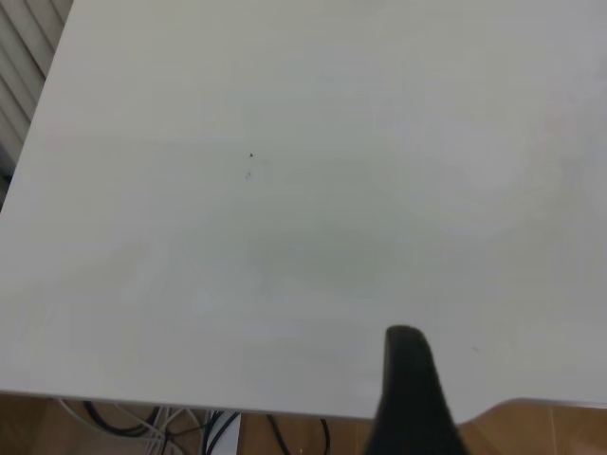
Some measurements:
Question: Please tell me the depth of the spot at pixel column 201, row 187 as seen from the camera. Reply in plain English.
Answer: From where the picture was taken, the spot at pixel column 201, row 187 is about 545mm away.

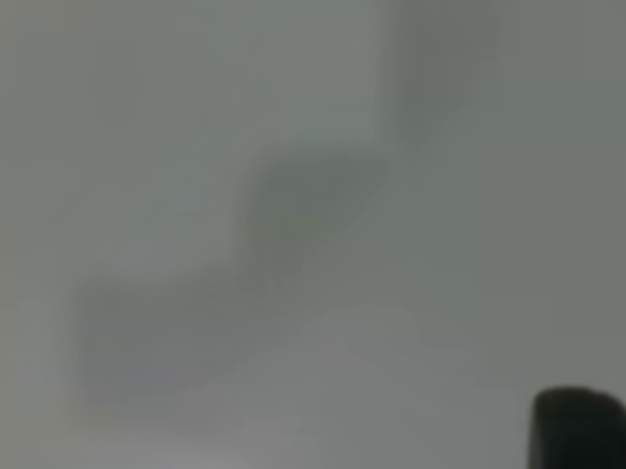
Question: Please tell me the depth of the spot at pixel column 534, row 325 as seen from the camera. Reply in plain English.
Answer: From where the picture was taken, the spot at pixel column 534, row 325 is about 243mm away.

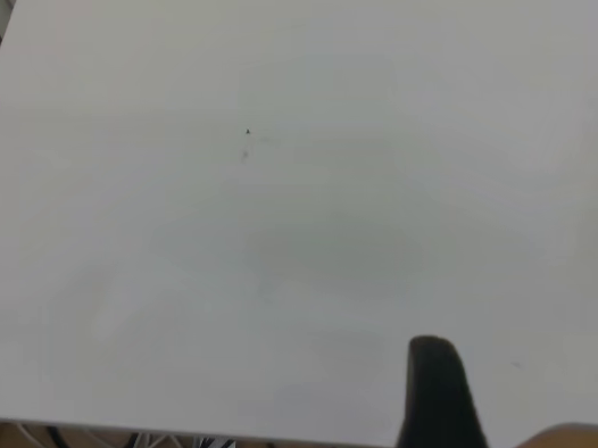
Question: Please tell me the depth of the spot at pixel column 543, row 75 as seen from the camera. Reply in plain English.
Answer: From where the picture was taken, the spot at pixel column 543, row 75 is about 577mm away.

